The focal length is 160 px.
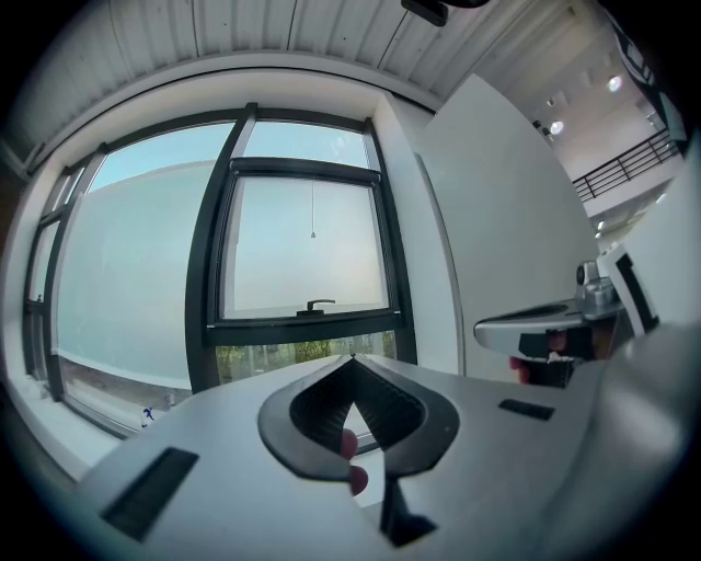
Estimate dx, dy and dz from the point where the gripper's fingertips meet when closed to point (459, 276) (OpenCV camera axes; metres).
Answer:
(0.359, -0.057, 0.389)

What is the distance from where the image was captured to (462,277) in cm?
48.5

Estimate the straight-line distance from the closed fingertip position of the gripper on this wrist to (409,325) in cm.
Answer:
71.2

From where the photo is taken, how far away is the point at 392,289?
2.572 feet

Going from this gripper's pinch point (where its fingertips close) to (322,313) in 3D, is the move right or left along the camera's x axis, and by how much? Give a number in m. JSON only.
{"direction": "left", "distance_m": 0.127}

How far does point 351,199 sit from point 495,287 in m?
0.84

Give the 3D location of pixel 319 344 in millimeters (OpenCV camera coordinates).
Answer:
(-141, 304, 715)

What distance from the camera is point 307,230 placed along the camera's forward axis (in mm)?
803

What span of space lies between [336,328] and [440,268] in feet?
1.58

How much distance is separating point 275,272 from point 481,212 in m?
0.81

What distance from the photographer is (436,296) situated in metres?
0.61

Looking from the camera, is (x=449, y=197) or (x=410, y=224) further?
(x=410, y=224)

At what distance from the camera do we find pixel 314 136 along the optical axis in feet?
3.17

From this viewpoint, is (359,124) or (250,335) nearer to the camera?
(250,335)

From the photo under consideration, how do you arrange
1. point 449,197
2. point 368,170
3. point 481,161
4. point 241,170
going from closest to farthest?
point 481,161 < point 449,197 < point 241,170 < point 368,170

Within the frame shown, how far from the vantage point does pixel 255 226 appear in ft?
2.37

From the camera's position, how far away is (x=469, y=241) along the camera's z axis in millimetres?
456

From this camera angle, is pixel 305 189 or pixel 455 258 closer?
pixel 455 258

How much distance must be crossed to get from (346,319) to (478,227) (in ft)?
1.96

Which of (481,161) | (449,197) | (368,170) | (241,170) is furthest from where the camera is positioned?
(368,170)

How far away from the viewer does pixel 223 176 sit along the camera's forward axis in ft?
1.99

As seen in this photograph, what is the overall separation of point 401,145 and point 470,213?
620 mm

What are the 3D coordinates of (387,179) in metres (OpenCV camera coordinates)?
(0.223, -0.600, 0.906)

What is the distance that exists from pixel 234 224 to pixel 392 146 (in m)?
0.99

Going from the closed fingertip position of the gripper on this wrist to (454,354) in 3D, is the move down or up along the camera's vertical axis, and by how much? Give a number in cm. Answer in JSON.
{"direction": "down", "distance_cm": 22.4}

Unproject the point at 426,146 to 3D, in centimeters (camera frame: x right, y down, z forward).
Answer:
(33.6, -58.0, 57.7)

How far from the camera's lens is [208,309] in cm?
51.9
